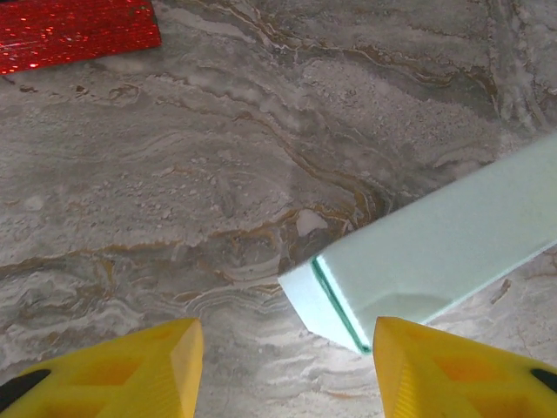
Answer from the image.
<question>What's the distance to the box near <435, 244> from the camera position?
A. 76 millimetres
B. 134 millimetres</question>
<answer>B</answer>
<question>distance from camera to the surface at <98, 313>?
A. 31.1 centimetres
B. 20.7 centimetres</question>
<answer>B</answer>
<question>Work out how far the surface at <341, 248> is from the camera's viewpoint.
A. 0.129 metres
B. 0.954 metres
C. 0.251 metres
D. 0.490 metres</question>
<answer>A</answer>
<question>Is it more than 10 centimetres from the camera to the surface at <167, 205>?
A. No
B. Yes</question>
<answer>B</answer>
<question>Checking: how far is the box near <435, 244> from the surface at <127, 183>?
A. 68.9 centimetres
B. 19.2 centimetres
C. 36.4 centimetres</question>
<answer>B</answer>
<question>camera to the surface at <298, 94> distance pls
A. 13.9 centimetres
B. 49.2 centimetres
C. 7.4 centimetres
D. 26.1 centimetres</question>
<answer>D</answer>
